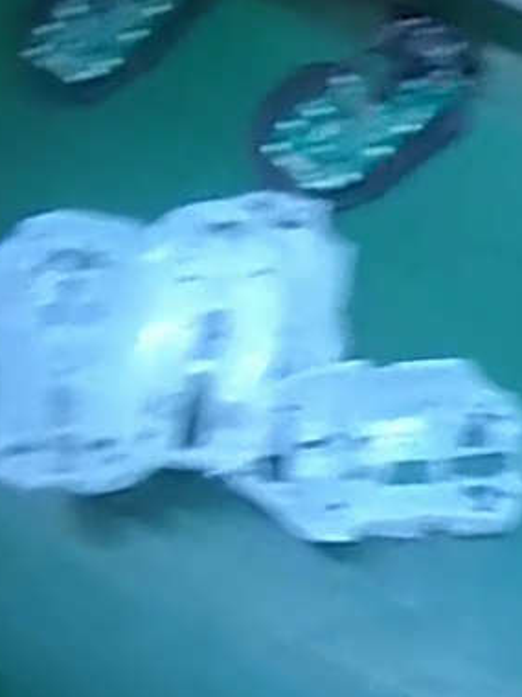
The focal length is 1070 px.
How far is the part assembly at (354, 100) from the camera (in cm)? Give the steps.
Opposite edges: (260, 171), (483, 52)
True span ≈ 11.7 cm
Apparent span = √((483 - 260)² + (171 - 52)²) = 253 px
Distance = focal length × true span / apparent span = 1070 × 11.7 / 253 = 49.5 cm
